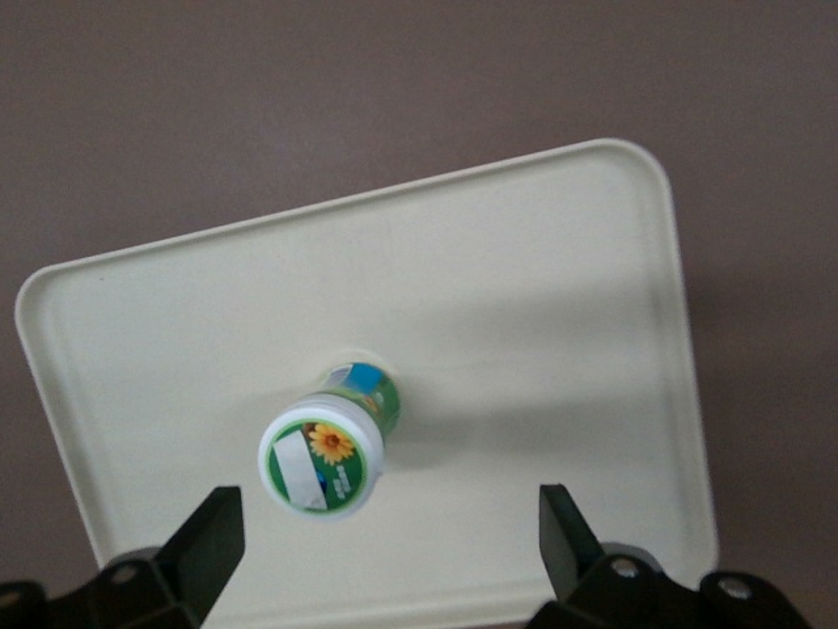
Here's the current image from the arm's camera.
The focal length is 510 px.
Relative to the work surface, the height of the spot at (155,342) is 0.000m.
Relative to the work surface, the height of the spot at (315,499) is 0.083m.
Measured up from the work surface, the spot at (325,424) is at 0.082m.
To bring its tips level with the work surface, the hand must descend 0.146m.
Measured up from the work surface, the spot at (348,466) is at 0.083m.
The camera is 0.289m above the work surface.
